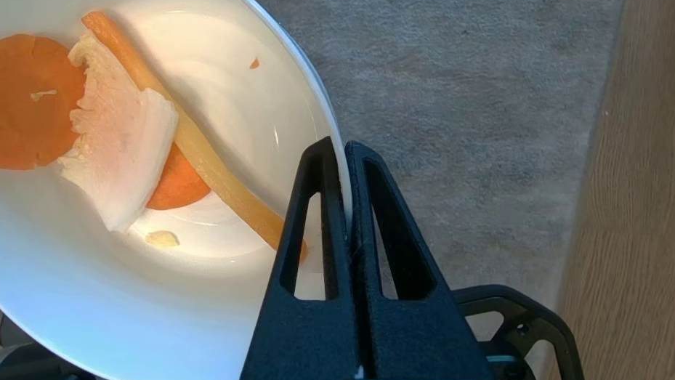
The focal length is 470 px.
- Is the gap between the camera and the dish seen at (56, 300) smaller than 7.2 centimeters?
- No
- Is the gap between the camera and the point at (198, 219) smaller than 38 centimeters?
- Yes
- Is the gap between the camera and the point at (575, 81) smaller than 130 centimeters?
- Yes
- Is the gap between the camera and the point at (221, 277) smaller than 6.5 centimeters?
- No
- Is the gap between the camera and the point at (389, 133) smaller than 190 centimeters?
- Yes
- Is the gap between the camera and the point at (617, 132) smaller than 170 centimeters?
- Yes
